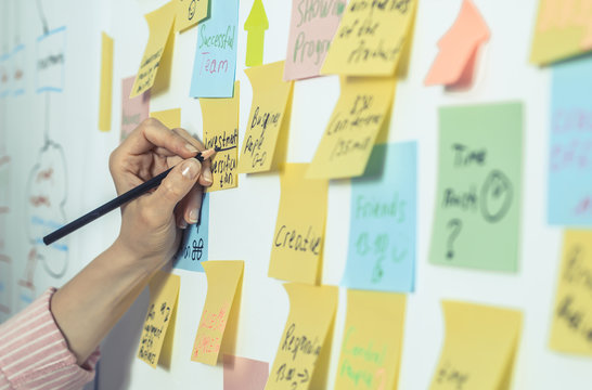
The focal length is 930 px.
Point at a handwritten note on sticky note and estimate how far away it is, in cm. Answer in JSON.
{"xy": [479, 187], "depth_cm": 46.8}
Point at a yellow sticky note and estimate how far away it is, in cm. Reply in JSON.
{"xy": [299, 226], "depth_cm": 56.2}
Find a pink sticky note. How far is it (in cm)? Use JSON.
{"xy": [132, 107], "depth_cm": 76.1}
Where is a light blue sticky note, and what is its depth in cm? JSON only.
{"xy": [384, 221], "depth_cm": 51.2}
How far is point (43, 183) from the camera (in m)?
0.919
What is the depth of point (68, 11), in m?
0.862
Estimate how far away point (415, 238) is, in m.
0.496
